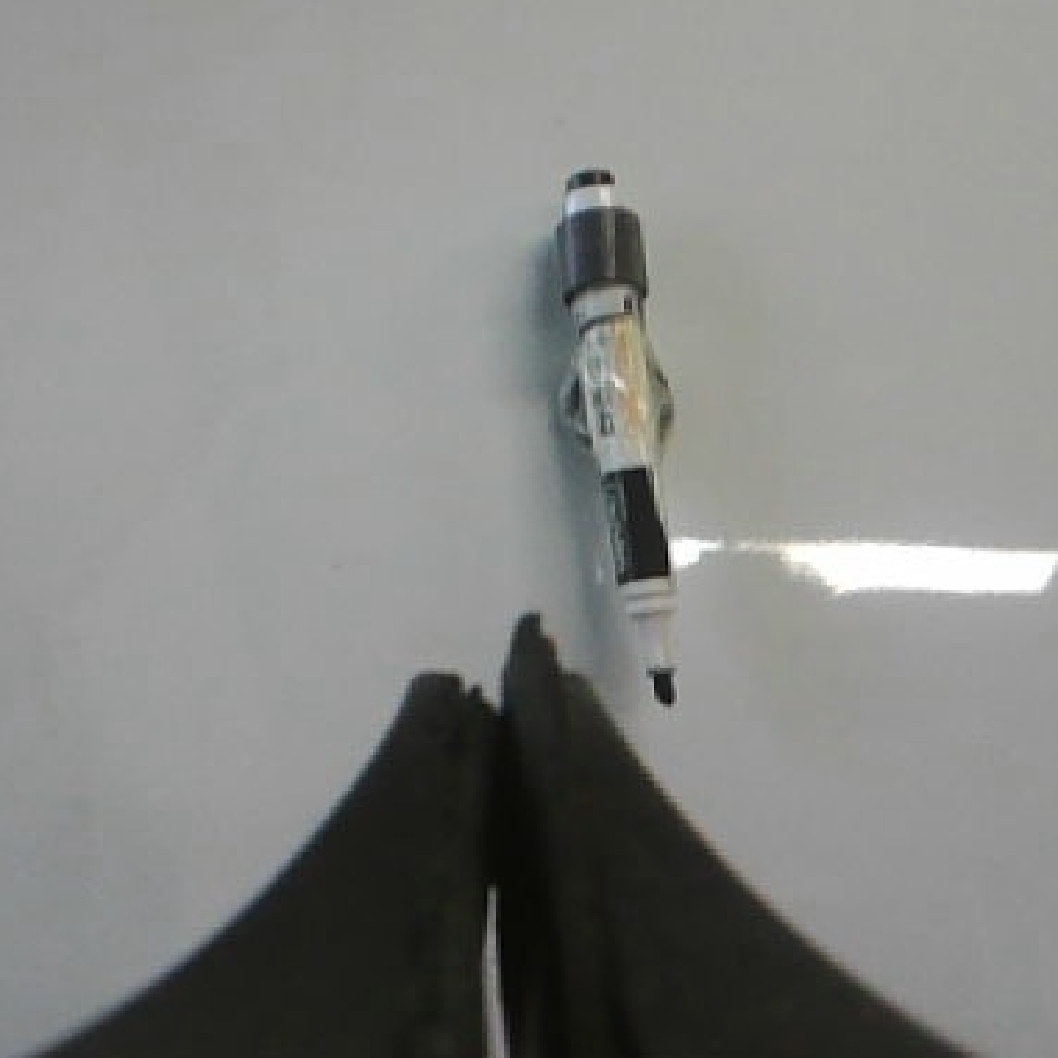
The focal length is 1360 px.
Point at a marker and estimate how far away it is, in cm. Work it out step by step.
Position in the image: (619, 393)
Endpoints: (574, 172), (671, 704)
Size in the image = √((671 − 574)² + (704 − 172)²) = 541 px
Real size ≈ 14.0 cm
Distance = focal length × real size ÷ size in the image = 1360 × 14.0 ÷ 541 = 35.2 cm
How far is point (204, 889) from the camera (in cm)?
35.6
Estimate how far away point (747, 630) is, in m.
0.367
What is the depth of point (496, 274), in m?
0.382
